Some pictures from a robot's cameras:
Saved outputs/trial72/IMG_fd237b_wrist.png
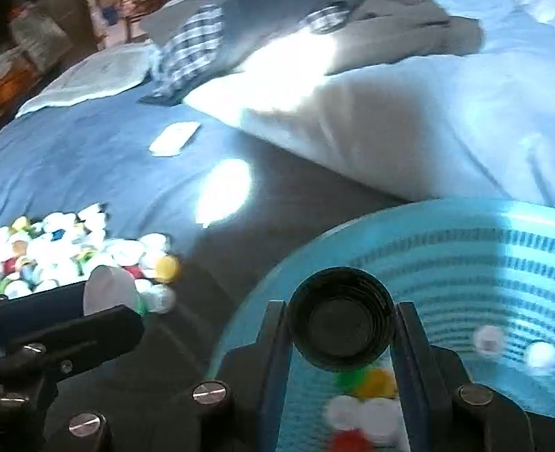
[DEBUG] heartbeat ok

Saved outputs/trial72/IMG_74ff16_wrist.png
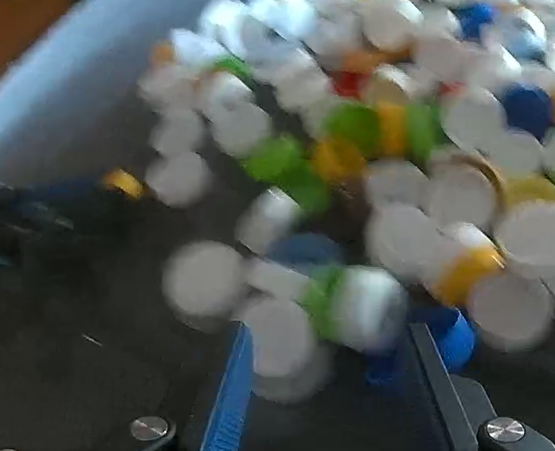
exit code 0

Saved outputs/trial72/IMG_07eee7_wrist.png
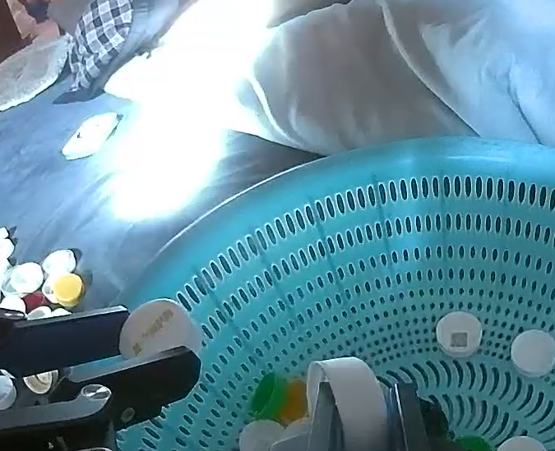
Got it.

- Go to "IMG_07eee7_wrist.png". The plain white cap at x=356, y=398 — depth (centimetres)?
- Roughly 10.8 centimetres from the viewpoint.
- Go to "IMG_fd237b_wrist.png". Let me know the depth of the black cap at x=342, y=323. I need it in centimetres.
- Approximately 13.0 centimetres.
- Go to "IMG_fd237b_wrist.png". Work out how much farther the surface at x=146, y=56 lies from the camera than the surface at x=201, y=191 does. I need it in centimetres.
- By about 52.5 centimetres.
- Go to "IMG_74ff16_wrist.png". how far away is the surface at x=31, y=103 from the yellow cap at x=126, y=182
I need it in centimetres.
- About 23.4 centimetres apart.
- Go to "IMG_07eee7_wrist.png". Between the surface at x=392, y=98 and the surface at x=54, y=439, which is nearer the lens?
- Closer: the surface at x=54, y=439
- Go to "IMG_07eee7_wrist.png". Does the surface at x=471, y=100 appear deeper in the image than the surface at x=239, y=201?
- Yes
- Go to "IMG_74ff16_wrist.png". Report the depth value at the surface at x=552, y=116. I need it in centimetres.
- 21.2 centimetres from the camera.
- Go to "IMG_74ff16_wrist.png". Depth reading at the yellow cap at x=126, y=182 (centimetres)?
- The depth is 25.5 centimetres.
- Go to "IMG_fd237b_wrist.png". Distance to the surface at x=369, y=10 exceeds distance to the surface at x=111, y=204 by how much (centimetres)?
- It's 24.4 centimetres farther away.
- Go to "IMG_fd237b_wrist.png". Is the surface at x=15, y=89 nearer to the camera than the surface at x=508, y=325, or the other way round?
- Should be the surface at x=508, y=325.
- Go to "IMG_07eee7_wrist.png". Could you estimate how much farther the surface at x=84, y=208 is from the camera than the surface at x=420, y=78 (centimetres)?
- About 9.1 centimetres further away.
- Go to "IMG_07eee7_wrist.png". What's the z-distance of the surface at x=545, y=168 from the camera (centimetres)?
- 26.8 centimetres or so.
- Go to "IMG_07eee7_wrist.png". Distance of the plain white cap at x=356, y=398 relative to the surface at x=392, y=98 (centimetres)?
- Around 43.5 centimetres, point to point.
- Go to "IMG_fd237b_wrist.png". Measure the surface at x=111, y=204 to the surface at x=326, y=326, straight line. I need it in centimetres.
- Roughly 54.2 centimetres in a straight line.
